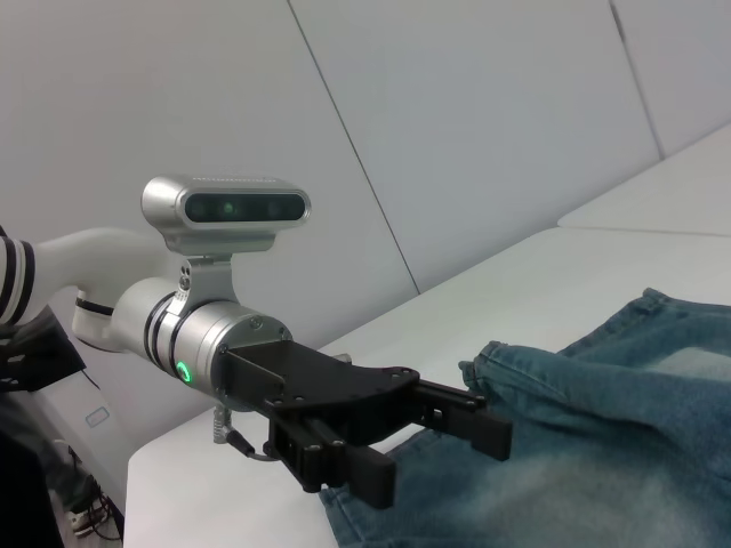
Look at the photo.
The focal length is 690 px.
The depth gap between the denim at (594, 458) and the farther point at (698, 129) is 0.58 metres.
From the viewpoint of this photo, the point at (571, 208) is 0.96 metres away.
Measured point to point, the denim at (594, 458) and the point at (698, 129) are 0.74 metres apart.
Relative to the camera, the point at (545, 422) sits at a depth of 0.46 metres.
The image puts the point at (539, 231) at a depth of 0.95 metres.
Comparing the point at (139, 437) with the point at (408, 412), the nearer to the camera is the point at (408, 412).
